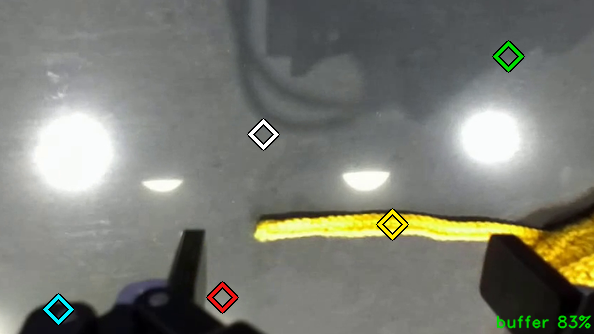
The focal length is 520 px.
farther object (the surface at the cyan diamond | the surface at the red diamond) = The surface at the red diamond.
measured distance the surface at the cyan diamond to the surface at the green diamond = 0.294 meters.
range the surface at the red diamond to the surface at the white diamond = 0.112 meters.
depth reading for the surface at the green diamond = 0.321 meters.
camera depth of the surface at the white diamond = 0.310 meters.
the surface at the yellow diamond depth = 0.337 meters.
